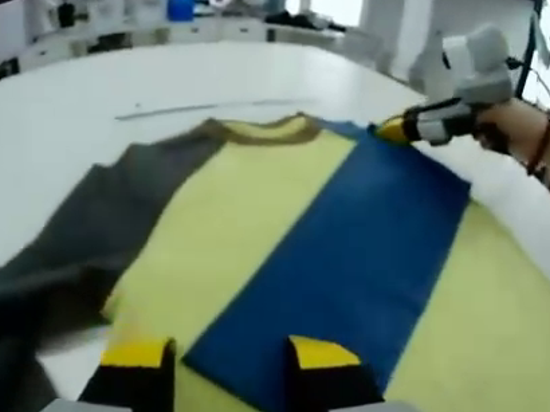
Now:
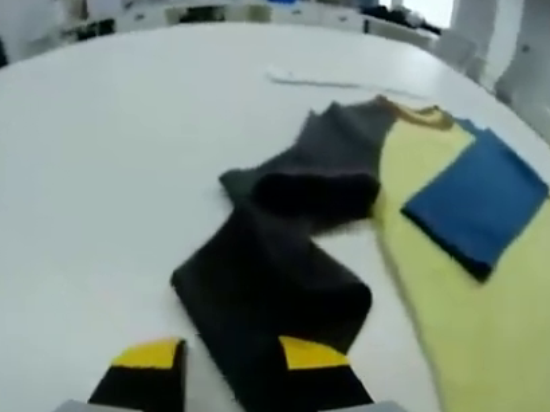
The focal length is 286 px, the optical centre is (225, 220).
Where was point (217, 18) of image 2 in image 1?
[125, 44]
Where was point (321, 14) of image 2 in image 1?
[221, 28]
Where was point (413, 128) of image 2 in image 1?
[279, 144]
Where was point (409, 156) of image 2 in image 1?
[261, 186]
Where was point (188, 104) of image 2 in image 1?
[21, 166]
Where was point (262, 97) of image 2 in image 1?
[96, 143]
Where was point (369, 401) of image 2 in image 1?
on the gripper
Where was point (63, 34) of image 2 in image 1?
out of view
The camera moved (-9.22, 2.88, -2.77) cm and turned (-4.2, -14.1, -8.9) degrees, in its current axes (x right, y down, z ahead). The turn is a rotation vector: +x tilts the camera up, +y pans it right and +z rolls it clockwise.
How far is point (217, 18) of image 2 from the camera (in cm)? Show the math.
Same point in image 1: (125, 44)
Lens distortion: too large to triangulate
Estimated depth ≈ 378.7 cm
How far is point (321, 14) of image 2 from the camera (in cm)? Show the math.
Same point in image 1: (221, 28)
Lens distortion: too large to triangulate
Estimated depth ≈ 171.5 cm
